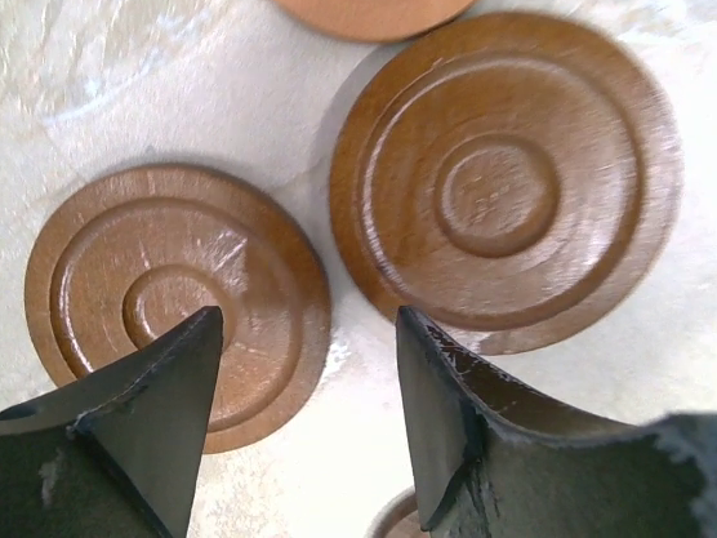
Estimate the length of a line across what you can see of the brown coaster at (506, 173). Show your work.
Actual size ≈ 11.1 cm
Edges: (347, 120), (664, 239)
Apparent size = √((664 - 347)² + (239 - 120)²) = 339 px
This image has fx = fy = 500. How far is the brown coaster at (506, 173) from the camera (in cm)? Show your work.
Depth = focal length · actual size / apparent size = 500 · 11.1 / 339 = 16.4 cm
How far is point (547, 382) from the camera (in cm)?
18.6
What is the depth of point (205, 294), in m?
0.18
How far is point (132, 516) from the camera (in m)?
0.08
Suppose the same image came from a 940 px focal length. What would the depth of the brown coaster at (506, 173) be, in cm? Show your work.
Depth = focal length · actual size / apparent size = 940 · 11.1 / 339 = 30.8 cm
